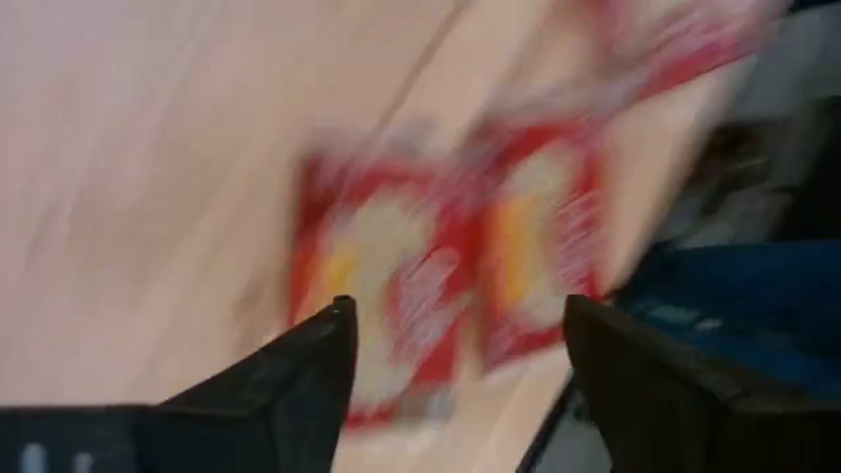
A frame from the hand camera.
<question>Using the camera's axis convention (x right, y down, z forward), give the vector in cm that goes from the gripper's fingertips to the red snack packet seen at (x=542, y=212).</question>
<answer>[6.7, -3.8, 16.7]</answer>
